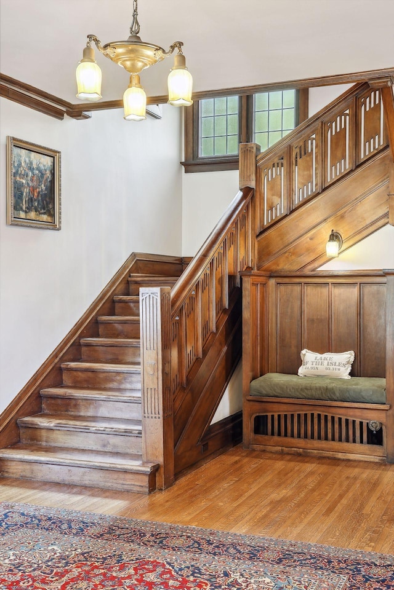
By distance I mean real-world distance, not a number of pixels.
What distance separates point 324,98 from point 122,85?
135 inches

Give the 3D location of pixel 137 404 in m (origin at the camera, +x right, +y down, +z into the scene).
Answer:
(-0.47, 0.87, 5.02)

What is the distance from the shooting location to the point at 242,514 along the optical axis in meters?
3.91

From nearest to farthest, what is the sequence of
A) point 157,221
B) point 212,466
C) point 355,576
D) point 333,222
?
1. point 355,576
2. point 212,466
3. point 333,222
4. point 157,221

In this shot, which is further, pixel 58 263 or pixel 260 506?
pixel 58 263

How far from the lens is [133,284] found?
6.55 meters

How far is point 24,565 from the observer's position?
319 centimetres

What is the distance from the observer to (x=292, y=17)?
3.62m

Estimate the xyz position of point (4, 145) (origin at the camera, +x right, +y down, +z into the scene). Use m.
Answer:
(-1.49, -1.16, 4.88)

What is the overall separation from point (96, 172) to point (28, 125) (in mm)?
1074

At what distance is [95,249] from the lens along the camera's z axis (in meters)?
6.07

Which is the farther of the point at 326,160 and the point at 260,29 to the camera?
the point at 326,160

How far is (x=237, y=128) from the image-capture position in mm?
7848

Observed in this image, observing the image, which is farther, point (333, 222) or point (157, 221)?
point (157, 221)

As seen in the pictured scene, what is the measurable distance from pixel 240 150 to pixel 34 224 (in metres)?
2.21

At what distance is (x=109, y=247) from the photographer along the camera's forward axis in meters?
6.31

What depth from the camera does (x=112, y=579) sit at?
301 centimetres

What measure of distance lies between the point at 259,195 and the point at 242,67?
1.86m

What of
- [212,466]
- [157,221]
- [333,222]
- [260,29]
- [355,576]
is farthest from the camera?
[157,221]

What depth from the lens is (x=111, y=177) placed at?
6.35 m

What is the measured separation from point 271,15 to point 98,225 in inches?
119

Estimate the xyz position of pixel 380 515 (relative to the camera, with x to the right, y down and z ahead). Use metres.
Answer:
(1.14, 1.37, 3.91)

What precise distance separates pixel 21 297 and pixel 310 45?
9.47ft
